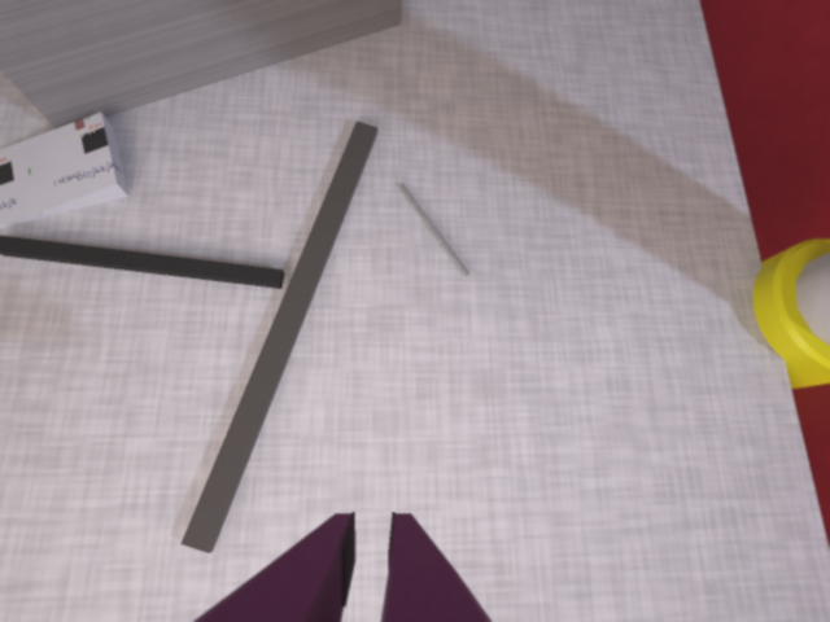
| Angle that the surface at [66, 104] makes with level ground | 90° |
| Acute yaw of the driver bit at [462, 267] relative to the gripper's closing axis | 56° |
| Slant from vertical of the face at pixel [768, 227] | 0° |
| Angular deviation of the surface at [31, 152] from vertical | 79° |
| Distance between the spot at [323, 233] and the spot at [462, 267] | 9 centimeters |
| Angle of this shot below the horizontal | 72° |
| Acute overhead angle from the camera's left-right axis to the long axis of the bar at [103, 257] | 6° |
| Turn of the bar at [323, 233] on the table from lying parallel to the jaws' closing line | 73° |
